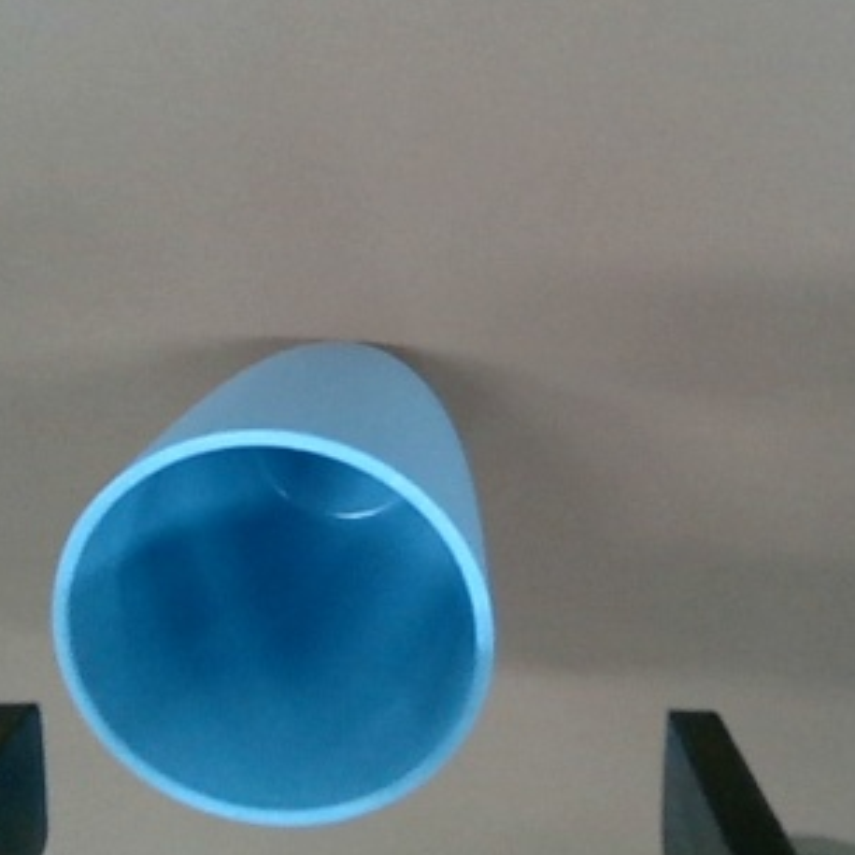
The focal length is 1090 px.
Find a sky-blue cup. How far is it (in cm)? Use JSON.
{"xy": [276, 598], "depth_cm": 26.2}
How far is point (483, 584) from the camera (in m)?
0.19
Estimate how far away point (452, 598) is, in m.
0.23
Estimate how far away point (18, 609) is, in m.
0.31
